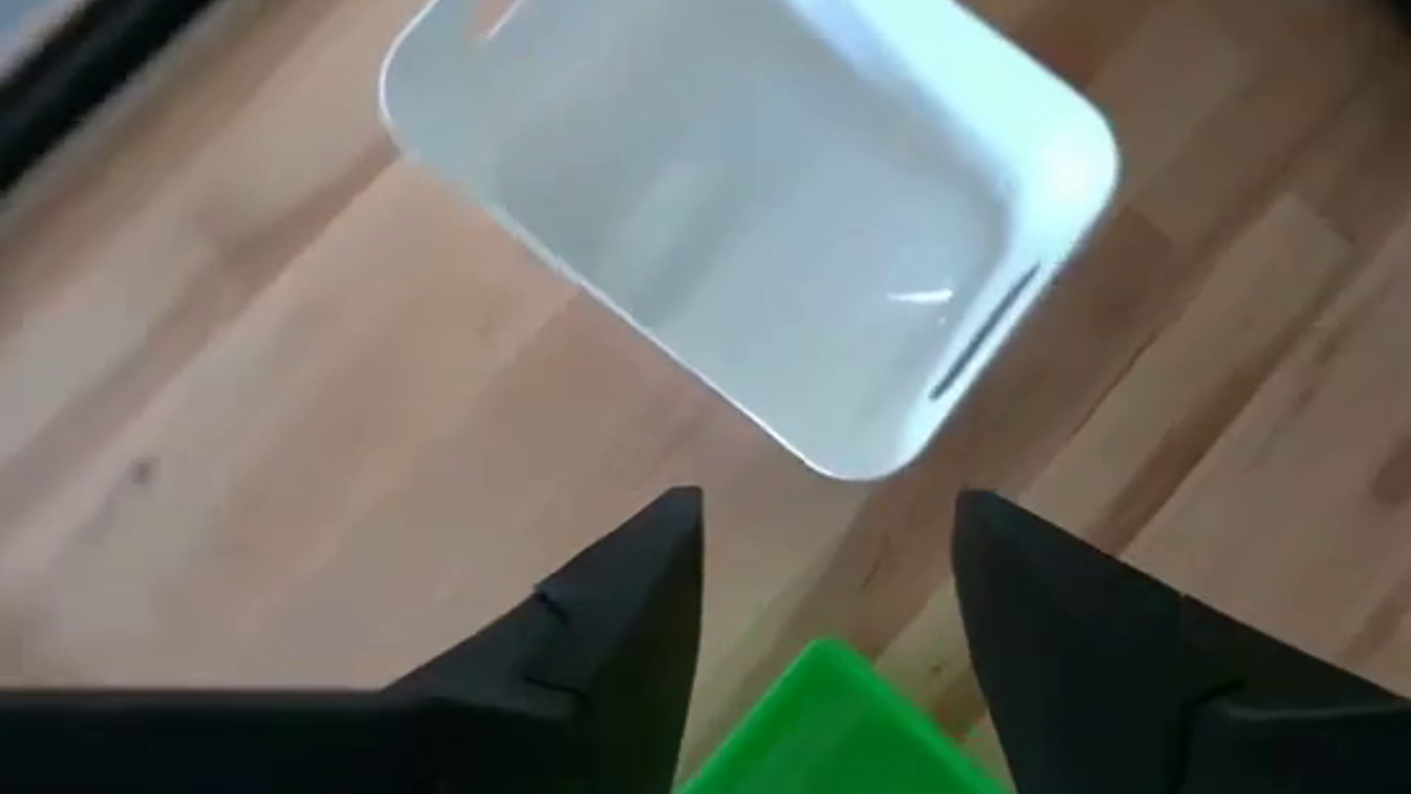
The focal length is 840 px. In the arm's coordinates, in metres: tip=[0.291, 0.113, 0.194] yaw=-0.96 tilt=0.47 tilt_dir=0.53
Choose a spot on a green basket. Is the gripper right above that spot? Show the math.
Green basket: pixel (834, 767)
Going straight down, the gripper lands at: (776, 501)
Gap right in the image ≈ 0.021 m
Gap up in the image ≈ -0.099 m
Image right, in the arm's axes = (cos(yaw), sin(yaw)) = (cos(-0.96), sin(-0.96)) = (0.574, -0.819)
Image up, in the arm's axes = (-sin(yaw), cos(yaw)) = (0.819, 0.574)
Move = gap right × image right + gap up × image up = 0.021 × (0.574, -0.819) + (-0.099) × (0.819, 0.574) = (-0.069, -0.074) m
Target = tip + move = (0.291, 0.113) + (-0.069, -0.074) = (0.222, 0.039) m
Length of the move = √((-0.069)² + (-0.074)²) = 0.101 m
Lined up (within 0.02 m)? 0.101 ≥ 0.02, so no
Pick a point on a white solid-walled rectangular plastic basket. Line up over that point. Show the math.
White solid-walled rectangular plastic basket: pixel (759, 137)
Going straight down, the gripper lands at: (776, 501)
Gap right in the image ≈ -0.006 m
Gap up in the image ≈ 0.142 m
Image right, in the arm's axes = (cos(yaw), sin(yaw)) = (cos(-0.96), sin(-0.96)) = (0.574, -0.819)
Image up, in the arm's axes = (-sin(yaw), cos(yaw)) = (0.819, 0.574)
Move = gap right × image right + gap up × image up = -0.006 × (0.574, -0.819) + 0.142 × (0.819, 0.574) = (0.113, 0.086) m
Target = tip + move = (0.291, 0.113) + (0.113, 0.086) = (0.404, 0.199) m
Length of the move = √(0.113² + 0.086²) = 0.142 m
Already lined up (within 0.02 m)? 0.142 ≥ 0.02, so no
